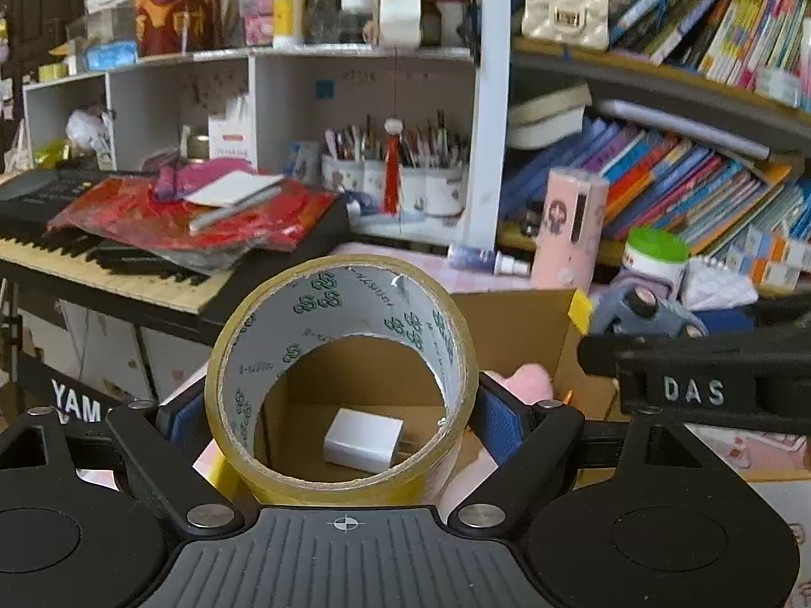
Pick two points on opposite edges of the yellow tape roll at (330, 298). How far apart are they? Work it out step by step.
Physical size ≈ 7.5 cm
Edges: (206, 380), (477, 380)
Size in pixels = 477 − 206 = 271 px
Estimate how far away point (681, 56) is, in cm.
52.2
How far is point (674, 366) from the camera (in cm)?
10.5
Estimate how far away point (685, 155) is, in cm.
57.1
